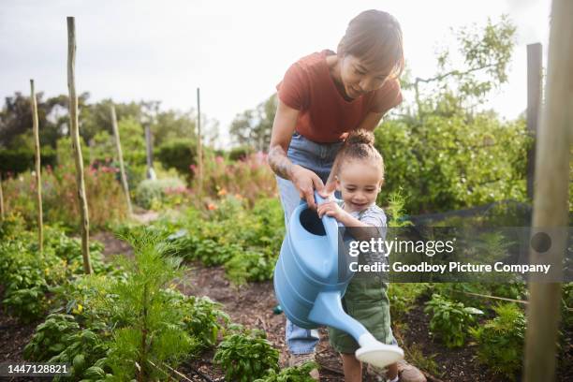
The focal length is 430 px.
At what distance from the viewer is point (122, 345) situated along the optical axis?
159 centimetres

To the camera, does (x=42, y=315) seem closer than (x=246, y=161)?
Yes

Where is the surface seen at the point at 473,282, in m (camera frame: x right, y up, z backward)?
(1.12, -0.55, -2.56)

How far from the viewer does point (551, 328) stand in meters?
0.88

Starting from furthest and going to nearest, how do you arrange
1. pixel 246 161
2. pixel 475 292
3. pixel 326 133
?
1. pixel 246 161
2. pixel 475 292
3. pixel 326 133

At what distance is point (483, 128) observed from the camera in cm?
417

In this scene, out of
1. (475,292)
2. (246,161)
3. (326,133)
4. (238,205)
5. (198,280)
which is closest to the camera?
(326,133)

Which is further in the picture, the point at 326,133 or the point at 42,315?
the point at 42,315

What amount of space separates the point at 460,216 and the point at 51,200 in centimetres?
562

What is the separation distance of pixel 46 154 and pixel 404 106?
12.9m

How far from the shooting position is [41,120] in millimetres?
11586

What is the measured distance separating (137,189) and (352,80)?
25.7ft

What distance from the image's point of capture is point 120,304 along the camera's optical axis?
189 cm

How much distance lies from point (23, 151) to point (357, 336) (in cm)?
1503

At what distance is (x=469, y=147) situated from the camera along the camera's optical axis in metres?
4.10

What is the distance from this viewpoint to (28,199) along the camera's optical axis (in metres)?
6.20

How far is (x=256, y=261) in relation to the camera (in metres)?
3.61

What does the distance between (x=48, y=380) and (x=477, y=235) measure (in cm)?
264

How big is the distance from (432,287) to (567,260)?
0.73m

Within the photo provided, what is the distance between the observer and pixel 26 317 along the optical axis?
276cm

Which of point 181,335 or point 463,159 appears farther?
point 463,159

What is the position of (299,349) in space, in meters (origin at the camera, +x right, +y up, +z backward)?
(0.06, -0.76, -2.04)

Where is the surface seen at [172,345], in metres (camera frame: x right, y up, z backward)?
(-0.44, -0.59, -1.64)
